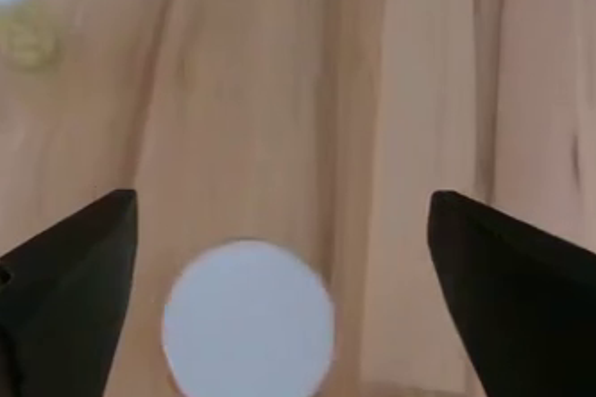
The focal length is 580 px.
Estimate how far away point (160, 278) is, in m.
0.213
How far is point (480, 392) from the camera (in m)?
0.216
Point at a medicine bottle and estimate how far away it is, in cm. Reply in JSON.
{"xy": [247, 328], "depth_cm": 14.8}
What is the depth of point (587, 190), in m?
0.248
